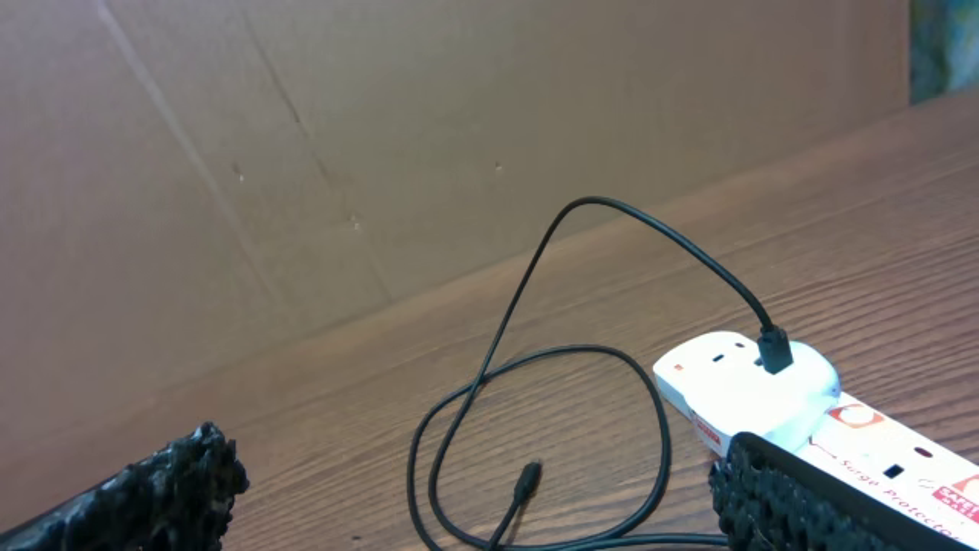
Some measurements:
How far is the white power strip from where the picture was taken? [centimetres] Leave out the unit. -> 23.1
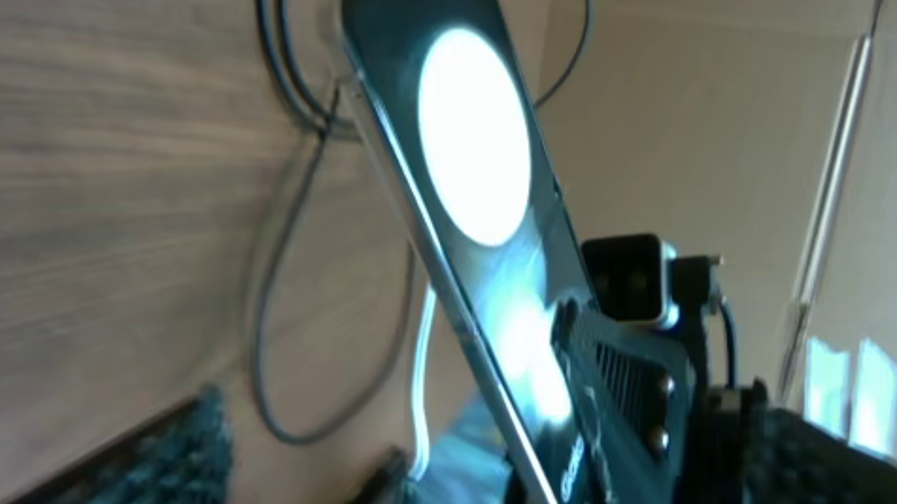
How far is the phone at 442,104 from where the picture was taken? [centimetres] Leave out the unit. -> 13.9
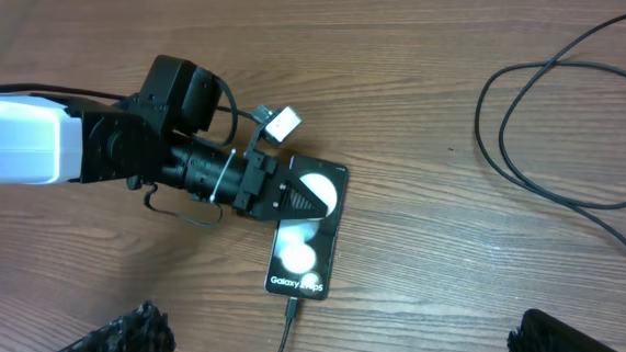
How far is the phone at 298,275 from where the picture was taken? [centimetres] Leave out the unit. -> 41.2
